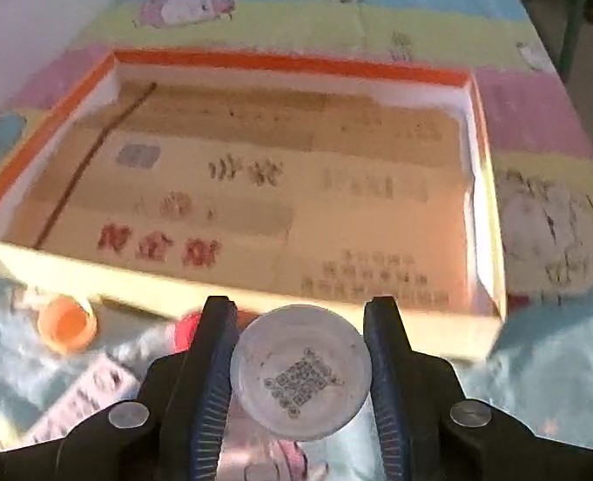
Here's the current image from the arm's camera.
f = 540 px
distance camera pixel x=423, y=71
About 38.0 centimetres.
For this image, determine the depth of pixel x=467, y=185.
32.8 centimetres, roughly.
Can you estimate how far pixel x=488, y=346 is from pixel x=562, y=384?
The distance is about 4.4 centimetres.
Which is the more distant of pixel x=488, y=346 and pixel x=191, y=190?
Pixel x=191, y=190 is the farther one.
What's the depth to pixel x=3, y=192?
30.6 centimetres, roughly.
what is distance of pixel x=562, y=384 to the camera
Roughly 23.3 centimetres.
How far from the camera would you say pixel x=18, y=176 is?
32.1 centimetres, roughly.
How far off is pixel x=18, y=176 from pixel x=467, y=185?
roughly 29.2 centimetres
